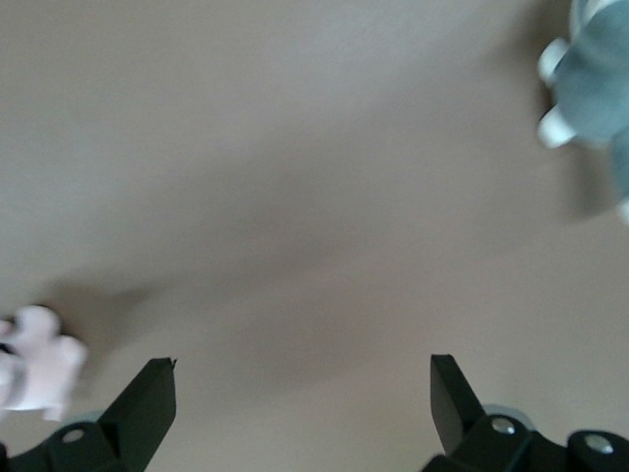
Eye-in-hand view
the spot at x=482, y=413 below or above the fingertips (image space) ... below
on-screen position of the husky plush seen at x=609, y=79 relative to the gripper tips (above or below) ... above
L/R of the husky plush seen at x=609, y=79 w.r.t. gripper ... right
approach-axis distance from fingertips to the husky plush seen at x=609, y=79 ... 9.8 inches
